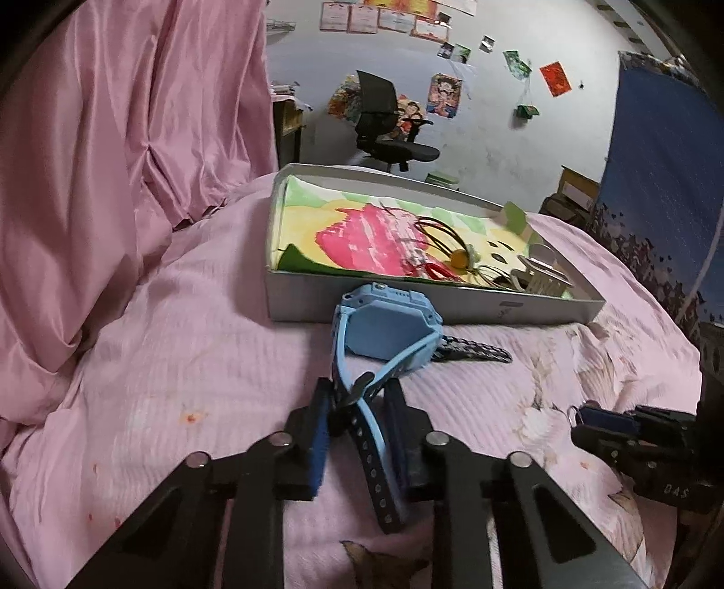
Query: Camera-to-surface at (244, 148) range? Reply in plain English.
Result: The z-distance from the camera to the surface at (244, 148) is 739 mm.
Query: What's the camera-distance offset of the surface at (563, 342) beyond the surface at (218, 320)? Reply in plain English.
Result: Along the optical axis, the surface at (563, 342) is offset behind the surface at (218, 320) by 48 mm.
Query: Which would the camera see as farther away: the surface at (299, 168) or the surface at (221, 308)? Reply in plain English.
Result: Given the surface at (299, 168) and the surface at (221, 308), the farther one from the lens is the surface at (299, 168).
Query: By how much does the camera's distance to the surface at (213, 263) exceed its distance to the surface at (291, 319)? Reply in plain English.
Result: Depth-wise, the surface at (213, 263) exceeds the surface at (291, 319) by 40 mm.
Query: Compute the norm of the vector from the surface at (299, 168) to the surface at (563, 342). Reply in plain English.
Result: The straight-line distance between the surface at (299, 168) and the surface at (563, 342) is 346 mm.
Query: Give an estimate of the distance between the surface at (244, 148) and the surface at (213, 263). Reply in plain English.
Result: A straight line from the surface at (244, 148) to the surface at (213, 263) would be 786 mm long.
